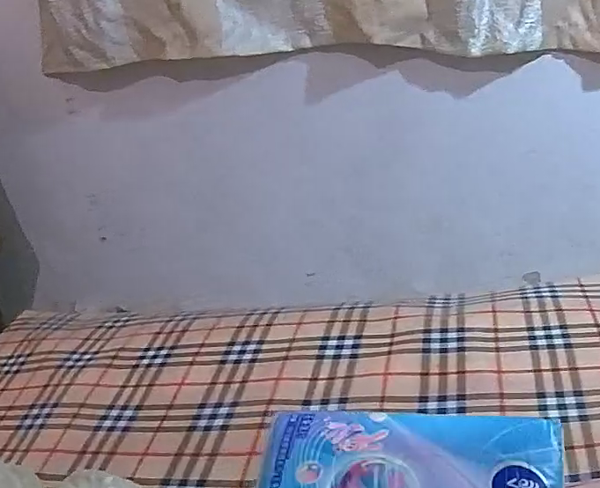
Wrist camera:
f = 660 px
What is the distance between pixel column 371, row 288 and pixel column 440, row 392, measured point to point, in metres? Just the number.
0.638
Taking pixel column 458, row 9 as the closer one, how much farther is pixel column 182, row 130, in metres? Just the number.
0.222
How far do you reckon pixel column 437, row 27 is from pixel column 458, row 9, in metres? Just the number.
0.045
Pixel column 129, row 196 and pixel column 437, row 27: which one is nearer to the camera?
pixel column 437, row 27
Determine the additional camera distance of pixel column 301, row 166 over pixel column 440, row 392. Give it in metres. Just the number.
0.585
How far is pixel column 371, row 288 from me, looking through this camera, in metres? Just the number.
1.157
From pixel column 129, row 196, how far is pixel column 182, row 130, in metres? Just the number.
0.173
